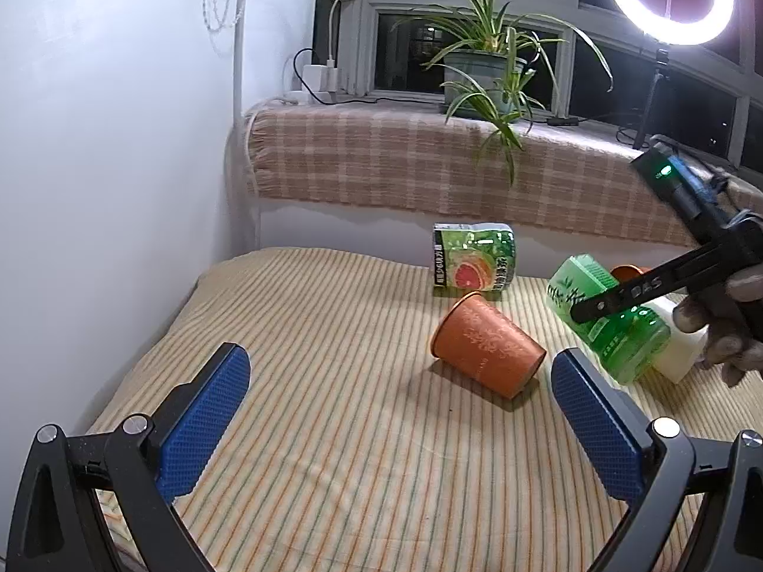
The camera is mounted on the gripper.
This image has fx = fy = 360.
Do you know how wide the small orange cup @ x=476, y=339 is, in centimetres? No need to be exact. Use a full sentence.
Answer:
The small orange cup @ x=476, y=339 is roughly 6cm across.
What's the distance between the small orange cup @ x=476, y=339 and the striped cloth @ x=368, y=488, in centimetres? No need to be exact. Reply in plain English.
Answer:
Straight-line distance, the small orange cup @ x=476, y=339 to the striped cloth @ x=368, y=488: 14cm.
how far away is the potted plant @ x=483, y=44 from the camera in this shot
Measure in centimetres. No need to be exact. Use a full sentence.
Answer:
Along the camera's viewing axis, the potted plant @ x=483, y=44 is 52cm out.
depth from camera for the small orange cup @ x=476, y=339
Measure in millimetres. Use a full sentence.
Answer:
The estimated depth of the small orange cup @ x=476, y=339 from the camera is 280mm.
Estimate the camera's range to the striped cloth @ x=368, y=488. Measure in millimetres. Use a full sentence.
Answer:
From the viewpoint of this photo, the striped cloth @ x=368, y=488 is 203mm away.
